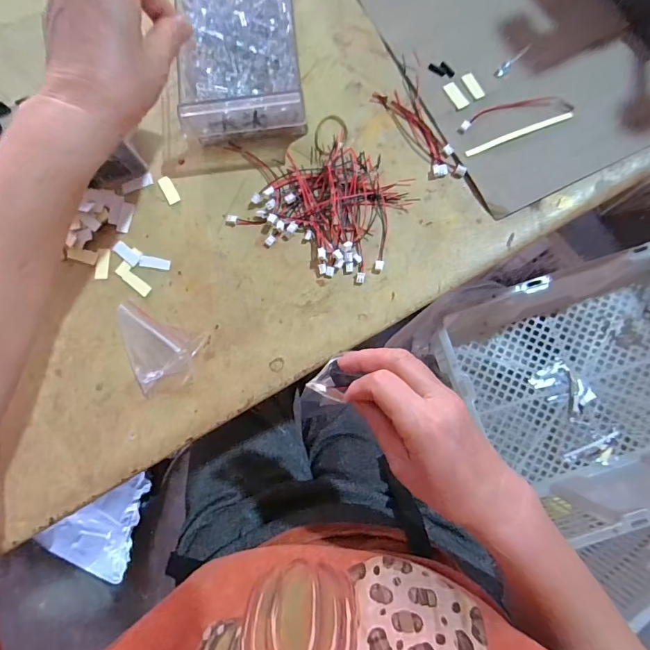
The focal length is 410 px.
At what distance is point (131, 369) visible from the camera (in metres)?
0.35

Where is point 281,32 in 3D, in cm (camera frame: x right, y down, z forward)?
(-3.9, -26.3, 36.7)

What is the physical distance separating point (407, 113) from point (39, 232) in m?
0.32

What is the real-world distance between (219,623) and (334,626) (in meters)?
0.07

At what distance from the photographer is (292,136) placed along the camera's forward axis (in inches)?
14.86

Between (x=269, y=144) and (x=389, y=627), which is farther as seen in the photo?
(x=269, y=144)

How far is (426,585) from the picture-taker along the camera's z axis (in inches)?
11.52

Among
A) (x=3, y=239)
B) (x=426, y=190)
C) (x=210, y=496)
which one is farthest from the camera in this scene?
(x=210, y=496)

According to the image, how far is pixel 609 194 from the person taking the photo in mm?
363

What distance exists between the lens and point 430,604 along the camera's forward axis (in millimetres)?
281

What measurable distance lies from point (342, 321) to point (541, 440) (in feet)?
1.88

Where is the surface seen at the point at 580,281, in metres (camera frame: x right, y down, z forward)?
(0.459, -0.078, 0.733)

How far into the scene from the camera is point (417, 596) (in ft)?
0.94

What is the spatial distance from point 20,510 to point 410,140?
462 millimetres

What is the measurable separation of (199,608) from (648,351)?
33.98 inches

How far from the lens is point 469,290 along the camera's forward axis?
0.85 metres

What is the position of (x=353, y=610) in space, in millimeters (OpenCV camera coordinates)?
(20, 196, 280)

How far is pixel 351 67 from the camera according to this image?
0.39 meters

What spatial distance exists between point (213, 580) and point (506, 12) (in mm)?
546

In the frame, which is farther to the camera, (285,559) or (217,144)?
(217,144)

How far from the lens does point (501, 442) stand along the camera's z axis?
2.395ft

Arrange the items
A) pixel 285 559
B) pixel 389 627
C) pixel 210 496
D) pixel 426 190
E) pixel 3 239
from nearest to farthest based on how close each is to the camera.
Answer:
pixel 3 239, pixel 389 627, pixel 285 559, pixel 426 190, pixel 210 496

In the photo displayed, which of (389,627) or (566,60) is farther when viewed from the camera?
(566,60)
